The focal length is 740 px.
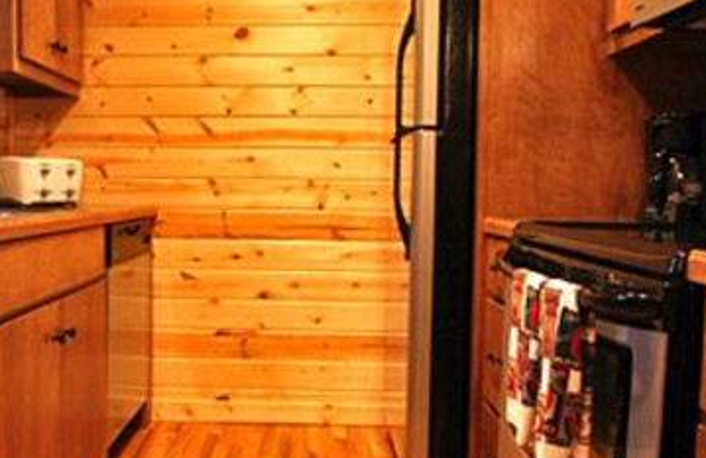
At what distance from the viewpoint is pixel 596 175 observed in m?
2.23

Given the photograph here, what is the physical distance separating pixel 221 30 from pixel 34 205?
3.62ft

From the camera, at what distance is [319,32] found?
316cm

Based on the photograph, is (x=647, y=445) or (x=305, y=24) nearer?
(x=647, y=445)

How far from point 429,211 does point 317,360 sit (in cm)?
117

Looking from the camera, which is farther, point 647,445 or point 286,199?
point 286,199

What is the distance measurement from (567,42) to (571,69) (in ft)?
0.26

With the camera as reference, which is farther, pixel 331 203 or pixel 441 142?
pixel 331 203

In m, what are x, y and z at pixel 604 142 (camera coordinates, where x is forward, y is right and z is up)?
(2.22, 0.70, 0.24)

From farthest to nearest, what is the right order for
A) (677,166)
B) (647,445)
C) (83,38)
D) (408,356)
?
(83,38), (408,356), (677,166), (647,445)

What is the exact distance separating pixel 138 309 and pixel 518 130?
5.32ft

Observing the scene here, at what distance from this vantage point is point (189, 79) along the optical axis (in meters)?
3.14

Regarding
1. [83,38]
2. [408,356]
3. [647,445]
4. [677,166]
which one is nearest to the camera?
[647,445]

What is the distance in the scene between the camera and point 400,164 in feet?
8.51

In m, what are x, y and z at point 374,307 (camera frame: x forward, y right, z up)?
(3.25, 0.08, -0.34)

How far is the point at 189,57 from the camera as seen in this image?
3.14 metres

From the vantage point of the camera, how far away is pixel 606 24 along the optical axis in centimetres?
218

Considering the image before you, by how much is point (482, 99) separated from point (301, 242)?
4.06 ft

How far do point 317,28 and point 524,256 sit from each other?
1.83 meters

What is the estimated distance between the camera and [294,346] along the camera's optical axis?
3.23 m

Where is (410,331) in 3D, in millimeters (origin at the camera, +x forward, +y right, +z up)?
(2409, 171, -328)

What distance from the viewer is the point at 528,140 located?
221cm

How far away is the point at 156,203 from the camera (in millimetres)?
3169
